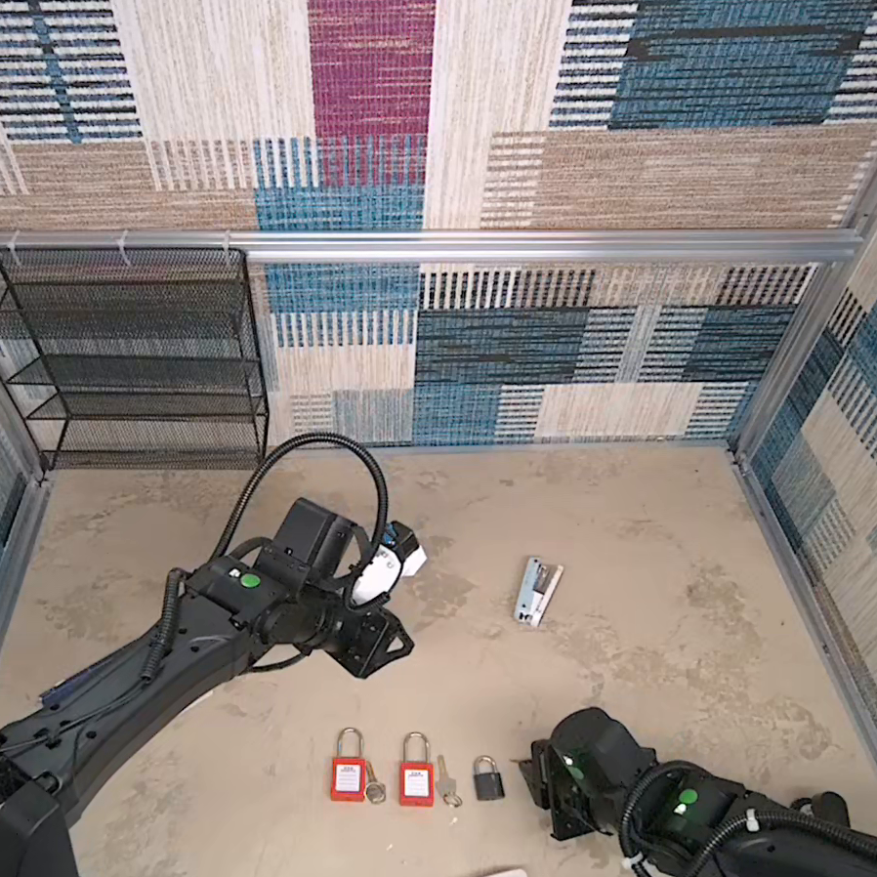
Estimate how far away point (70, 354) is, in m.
1.114
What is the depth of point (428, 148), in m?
0.900
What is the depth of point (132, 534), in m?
1.154
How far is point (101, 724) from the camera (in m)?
0.472
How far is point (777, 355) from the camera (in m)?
1.135
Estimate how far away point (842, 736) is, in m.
0.922
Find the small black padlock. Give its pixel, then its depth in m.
(489, 784), 0.882 m
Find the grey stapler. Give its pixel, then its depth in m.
(541, 579), 1.047 m
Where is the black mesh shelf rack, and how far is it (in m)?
(121, 358), 1.132 m
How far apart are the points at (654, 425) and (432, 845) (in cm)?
79.7
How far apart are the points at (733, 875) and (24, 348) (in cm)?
109.0
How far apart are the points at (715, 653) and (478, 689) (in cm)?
33.1
